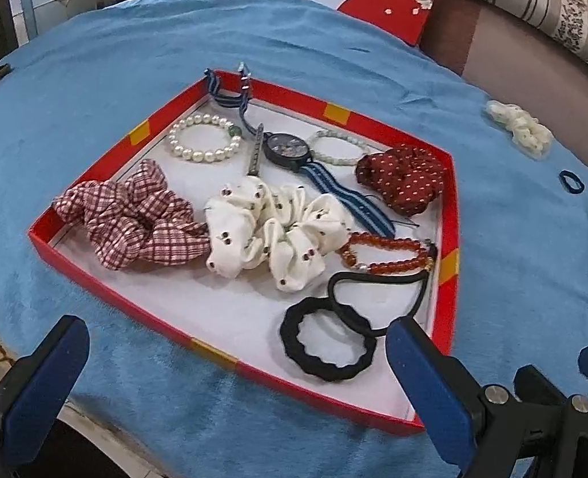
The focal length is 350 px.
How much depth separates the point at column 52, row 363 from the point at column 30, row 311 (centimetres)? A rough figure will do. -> About 11 cm.
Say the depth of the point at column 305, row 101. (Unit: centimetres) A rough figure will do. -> About 34 cm.
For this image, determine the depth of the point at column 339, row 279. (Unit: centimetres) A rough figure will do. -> About 22 cm.
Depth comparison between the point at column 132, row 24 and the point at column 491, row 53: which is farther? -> The point at column 491, row 53.
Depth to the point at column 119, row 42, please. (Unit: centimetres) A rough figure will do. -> About 39 cm.
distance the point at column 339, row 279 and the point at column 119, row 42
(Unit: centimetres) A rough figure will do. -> About 44 cm.
